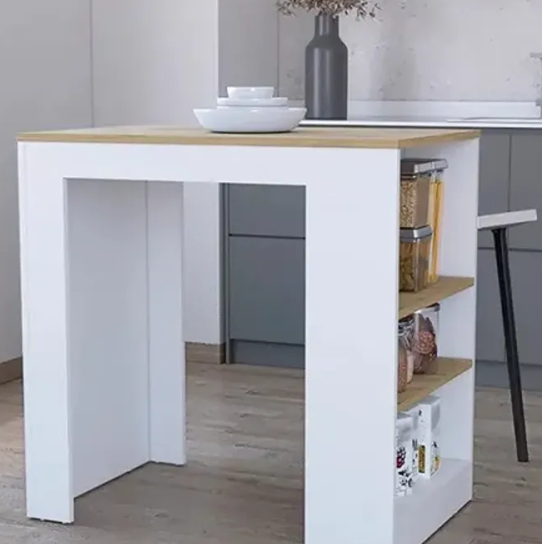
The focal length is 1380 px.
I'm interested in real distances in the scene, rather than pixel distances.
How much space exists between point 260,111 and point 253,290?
198 cm

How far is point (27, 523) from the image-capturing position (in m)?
3.22

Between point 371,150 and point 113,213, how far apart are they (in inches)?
33.8

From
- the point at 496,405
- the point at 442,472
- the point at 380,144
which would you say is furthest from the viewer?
the point at 496,405

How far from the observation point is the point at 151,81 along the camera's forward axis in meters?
5.12

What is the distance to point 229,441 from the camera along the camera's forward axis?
3.96 m

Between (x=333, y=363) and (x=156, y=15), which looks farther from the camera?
(x=156, y=15)

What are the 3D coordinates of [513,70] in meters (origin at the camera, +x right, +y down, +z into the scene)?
(0.90, -0.75, 5.11)

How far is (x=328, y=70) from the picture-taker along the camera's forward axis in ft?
16.5

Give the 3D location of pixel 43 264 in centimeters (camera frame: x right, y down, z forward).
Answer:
(-53, -2, 317)

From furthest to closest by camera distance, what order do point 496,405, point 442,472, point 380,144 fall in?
point 496,405 → point 442,472 → point 380,144

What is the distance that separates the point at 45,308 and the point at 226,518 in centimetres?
65

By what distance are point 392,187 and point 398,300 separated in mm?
241

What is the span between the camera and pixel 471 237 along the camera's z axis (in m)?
3.35

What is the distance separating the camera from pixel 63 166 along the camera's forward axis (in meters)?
3.13

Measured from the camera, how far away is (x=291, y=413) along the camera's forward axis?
432 cm

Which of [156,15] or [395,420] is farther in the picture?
[156,15]

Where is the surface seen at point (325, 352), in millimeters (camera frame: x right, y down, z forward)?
(115, 170, 2909)

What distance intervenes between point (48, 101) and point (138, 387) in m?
1.65

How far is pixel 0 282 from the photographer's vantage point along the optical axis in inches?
186

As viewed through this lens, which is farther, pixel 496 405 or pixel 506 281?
pixel 496 405

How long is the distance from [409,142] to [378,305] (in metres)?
0.34

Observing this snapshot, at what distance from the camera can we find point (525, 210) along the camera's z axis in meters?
4.27
